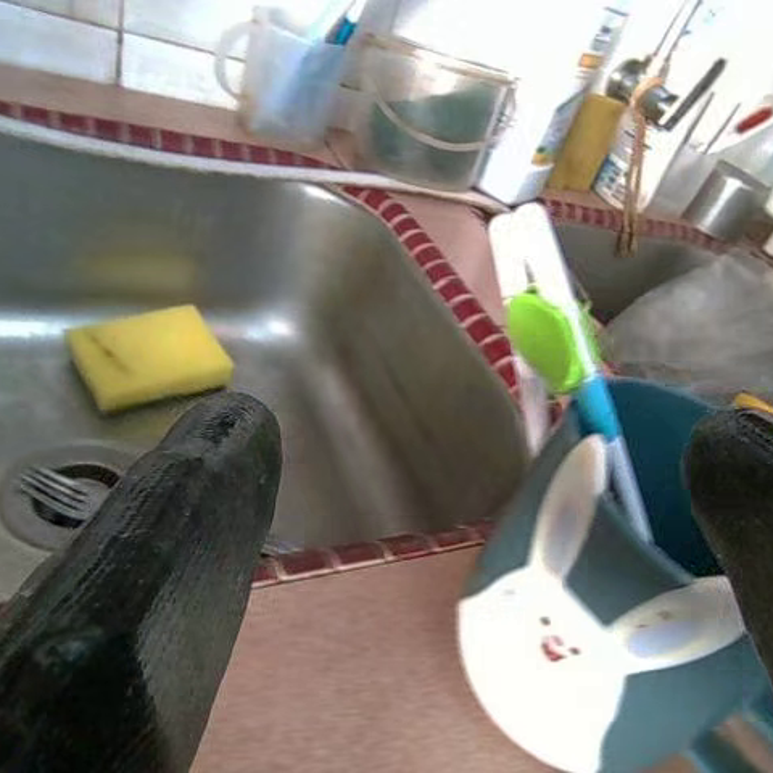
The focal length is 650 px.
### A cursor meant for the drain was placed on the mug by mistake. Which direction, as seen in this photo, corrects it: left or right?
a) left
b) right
a) left

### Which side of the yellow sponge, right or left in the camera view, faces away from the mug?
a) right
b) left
b) left

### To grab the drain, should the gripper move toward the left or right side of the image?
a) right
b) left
b) left

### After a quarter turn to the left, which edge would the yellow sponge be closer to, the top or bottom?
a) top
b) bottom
b) bottom

